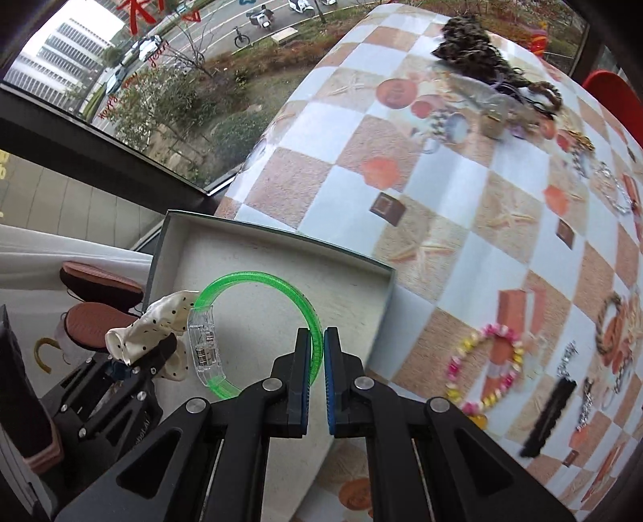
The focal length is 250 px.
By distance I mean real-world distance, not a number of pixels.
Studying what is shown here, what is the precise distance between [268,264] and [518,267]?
0.210m

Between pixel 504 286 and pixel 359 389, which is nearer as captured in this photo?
pixel 359 389

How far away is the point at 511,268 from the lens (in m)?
0.152

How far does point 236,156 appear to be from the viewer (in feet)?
4.923

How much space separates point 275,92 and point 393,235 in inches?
74.95

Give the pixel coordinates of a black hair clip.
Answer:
[549,418]

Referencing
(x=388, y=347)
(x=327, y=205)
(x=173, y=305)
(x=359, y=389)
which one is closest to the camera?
(x=359, y=389)

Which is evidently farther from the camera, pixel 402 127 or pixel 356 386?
pixel 402 127

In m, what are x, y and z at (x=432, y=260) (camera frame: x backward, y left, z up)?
(-0.173, -0.089, 0.010)

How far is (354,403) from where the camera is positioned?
0.072m

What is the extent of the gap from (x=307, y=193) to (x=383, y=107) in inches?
4.71

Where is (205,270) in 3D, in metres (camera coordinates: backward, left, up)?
(-0.224, 0.106, 0.004)

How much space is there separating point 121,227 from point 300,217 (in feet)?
9.204

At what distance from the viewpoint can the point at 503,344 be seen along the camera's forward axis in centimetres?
14.7

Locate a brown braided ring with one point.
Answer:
[615, 325]

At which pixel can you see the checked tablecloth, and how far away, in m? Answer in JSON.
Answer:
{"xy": [462, 201], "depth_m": 0.169}

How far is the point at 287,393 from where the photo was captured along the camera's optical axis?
75mm

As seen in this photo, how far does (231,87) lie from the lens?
1698 millimetres

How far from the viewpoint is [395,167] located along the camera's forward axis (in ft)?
0.613

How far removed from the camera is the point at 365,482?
161mm
